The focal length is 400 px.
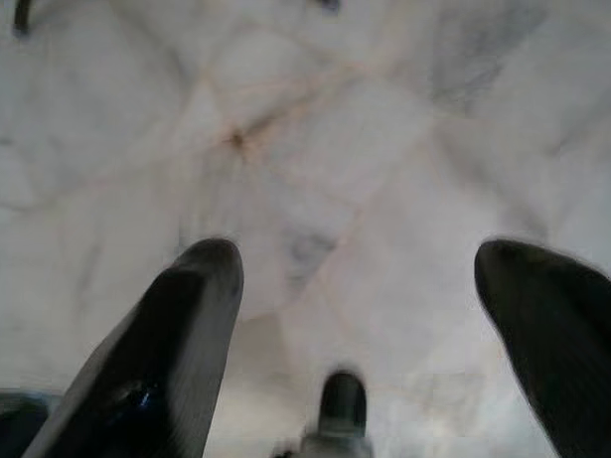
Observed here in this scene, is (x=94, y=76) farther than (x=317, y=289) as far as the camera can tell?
Yes

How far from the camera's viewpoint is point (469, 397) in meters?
0.611

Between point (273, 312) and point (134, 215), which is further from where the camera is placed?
point (134, 215)

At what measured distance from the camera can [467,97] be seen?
0.743 metres

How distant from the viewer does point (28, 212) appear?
0.812m

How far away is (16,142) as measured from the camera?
0.830 metres

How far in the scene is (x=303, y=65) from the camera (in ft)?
2.589

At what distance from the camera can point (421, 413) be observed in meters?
0.614

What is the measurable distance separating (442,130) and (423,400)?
0.454 m

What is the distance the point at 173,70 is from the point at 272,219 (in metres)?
0.392

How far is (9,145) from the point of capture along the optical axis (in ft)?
2.727

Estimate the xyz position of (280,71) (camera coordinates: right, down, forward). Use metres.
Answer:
(-0.049, -0.312, 0.790)

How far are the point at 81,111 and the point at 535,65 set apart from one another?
92.0cm

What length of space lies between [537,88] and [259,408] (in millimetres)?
777

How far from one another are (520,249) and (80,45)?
0.996m

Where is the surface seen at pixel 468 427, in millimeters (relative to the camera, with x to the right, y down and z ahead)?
(245, 299, 604)

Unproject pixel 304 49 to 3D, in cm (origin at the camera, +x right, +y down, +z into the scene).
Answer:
(-0.2, -35.9, 79.8)

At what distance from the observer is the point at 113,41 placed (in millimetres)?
836

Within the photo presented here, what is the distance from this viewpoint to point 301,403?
0.636m

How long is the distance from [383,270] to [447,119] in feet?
0.990
